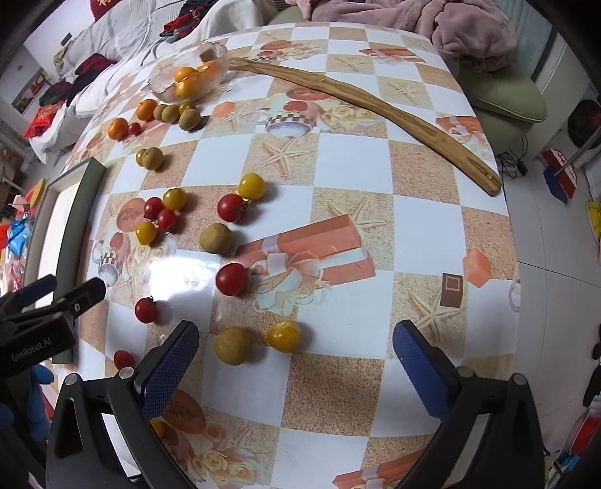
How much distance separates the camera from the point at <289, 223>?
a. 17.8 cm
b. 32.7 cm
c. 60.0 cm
a

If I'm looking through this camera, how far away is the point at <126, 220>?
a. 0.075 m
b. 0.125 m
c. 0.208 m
c

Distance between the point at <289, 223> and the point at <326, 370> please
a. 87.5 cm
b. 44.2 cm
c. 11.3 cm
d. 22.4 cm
c

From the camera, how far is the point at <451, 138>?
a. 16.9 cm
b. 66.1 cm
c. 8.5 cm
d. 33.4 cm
a

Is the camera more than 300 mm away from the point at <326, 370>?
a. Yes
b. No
b

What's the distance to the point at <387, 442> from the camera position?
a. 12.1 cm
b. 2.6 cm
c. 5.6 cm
a

